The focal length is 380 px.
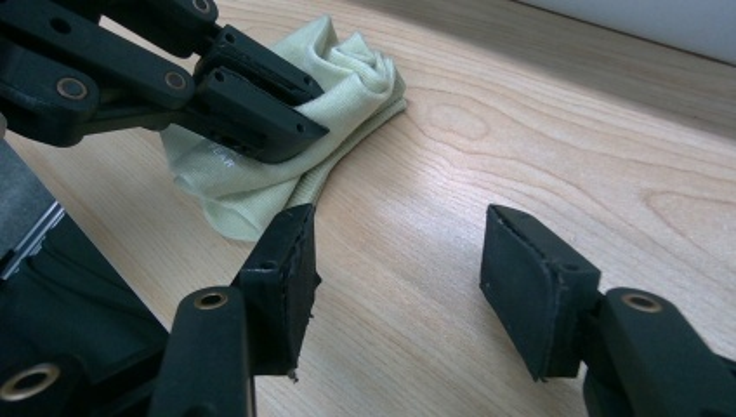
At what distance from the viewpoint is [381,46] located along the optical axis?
16.8 centimetres

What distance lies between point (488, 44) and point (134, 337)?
26.2cm

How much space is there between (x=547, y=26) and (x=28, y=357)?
1.161ft

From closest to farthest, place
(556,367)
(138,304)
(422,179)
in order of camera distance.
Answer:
(556,367) → (422,179) → (138,304)

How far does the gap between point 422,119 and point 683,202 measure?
0.289ft

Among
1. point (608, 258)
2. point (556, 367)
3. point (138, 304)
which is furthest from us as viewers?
point (138, 304)

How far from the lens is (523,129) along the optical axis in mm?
135

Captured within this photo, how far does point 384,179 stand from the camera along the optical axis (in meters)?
0.144

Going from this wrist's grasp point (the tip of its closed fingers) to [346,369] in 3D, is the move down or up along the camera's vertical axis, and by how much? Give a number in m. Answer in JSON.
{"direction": "down", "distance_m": 0.046}

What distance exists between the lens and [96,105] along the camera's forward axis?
80mm

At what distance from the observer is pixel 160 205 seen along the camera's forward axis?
173 mm

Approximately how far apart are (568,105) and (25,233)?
1501 millimetres

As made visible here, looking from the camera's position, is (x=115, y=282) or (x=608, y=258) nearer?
(x=608, y=258)

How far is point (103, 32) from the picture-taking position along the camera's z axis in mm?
88

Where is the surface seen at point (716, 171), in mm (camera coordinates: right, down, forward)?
(105, -11, 113)

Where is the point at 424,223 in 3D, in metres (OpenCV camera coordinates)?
(0.020, 0.005, 0.133)

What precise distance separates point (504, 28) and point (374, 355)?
0.444 ft

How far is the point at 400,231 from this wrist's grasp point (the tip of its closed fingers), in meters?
0.022

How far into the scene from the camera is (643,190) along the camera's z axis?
0.382 ft

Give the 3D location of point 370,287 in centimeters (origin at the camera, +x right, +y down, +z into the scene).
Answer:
(0.1, 2.7, 13.0)

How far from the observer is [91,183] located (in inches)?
7.61

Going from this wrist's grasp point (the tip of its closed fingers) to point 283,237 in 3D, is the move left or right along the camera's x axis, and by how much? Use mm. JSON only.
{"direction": "left", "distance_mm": 26}

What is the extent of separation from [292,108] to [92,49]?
52 millimetres

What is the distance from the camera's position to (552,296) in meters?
0.068

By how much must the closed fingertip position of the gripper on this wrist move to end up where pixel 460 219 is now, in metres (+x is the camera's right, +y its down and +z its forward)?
(0.023, -0.003, 0.018)

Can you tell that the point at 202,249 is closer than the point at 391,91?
No

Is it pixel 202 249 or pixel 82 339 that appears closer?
pixel 202 249
